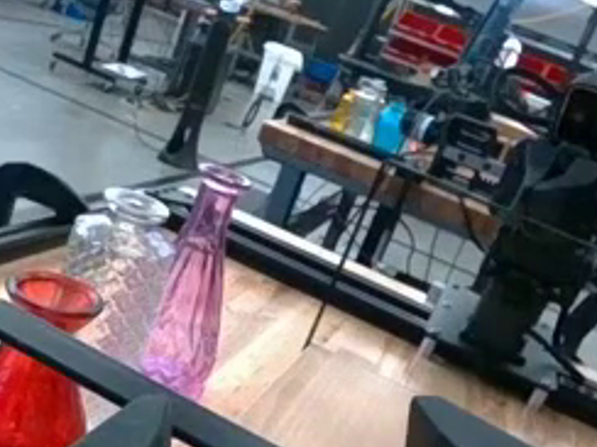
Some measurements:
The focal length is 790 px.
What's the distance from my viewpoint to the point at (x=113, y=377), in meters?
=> Its depth is about 0.166 m.
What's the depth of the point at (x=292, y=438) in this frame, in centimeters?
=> That's 51.0 cm.
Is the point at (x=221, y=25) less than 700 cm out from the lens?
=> yes
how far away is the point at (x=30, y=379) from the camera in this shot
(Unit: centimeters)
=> About 33.4 cm from the camera.
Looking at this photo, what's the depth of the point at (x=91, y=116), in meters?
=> Close to 4.281 m.
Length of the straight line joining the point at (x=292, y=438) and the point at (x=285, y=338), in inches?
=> Around 6.3 in.
